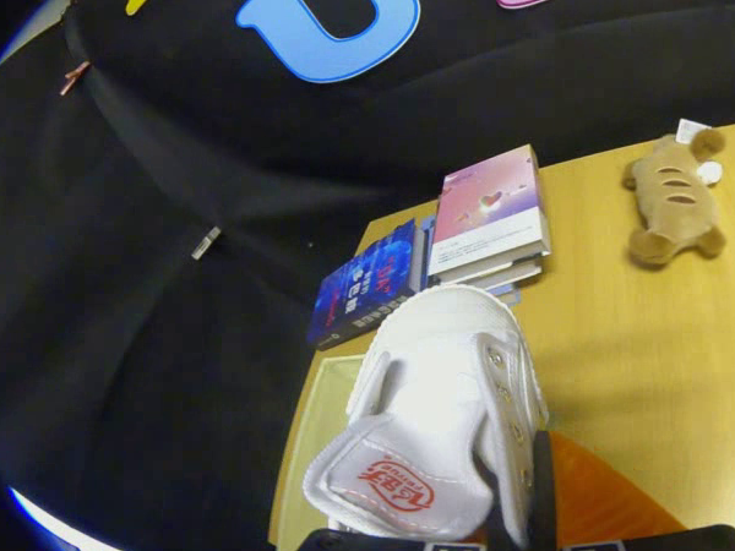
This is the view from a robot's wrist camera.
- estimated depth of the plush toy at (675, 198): 36 cm
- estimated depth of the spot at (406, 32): 56 cm
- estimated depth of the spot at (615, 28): 43 cm
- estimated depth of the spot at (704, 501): 20 cm
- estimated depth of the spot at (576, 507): 8 cm
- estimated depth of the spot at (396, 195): 88 cm
